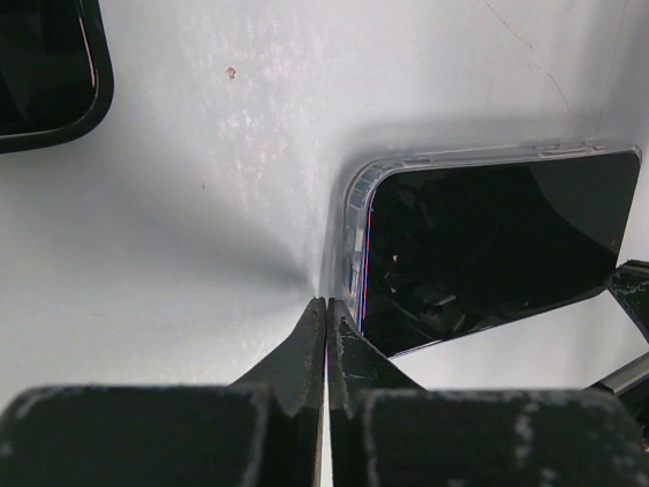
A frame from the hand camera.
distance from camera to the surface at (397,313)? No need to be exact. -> 16 cm
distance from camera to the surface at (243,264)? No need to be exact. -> 14 cm
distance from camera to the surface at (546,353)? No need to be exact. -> 26 cm
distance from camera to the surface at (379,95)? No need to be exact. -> 14 cm
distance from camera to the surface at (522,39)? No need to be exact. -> 15 cm
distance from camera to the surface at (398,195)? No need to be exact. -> 14 cm
